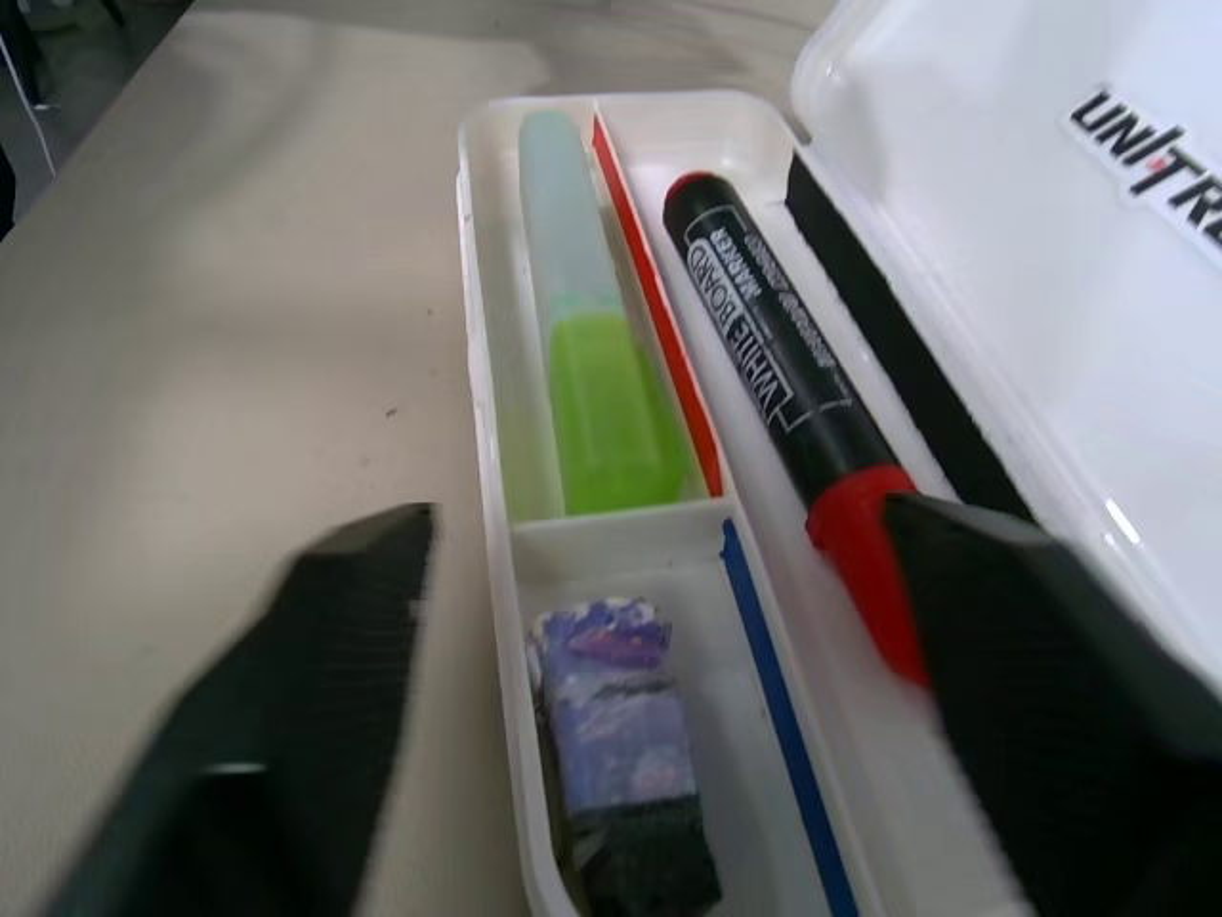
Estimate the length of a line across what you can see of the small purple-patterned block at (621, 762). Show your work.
Physical span ≈ 1.7 cm
Endpoints: (559, 775), (690, 750)
Apparent span = sqrt((690 - 559)^2 + (775 - 750)^2) = 133 px
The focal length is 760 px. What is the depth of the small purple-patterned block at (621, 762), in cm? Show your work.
Depth = focal length * physical span / apparent span = 760 * 1.7 / 133 = 9.7 cm
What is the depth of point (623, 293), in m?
0.176
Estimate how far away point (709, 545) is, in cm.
13.3
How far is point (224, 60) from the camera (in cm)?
26.7
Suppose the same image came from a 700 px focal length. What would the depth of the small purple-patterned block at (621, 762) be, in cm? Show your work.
Depth = focal length * physical span / apparent span = 700 * 1.7 / 133 = 8.9 cm
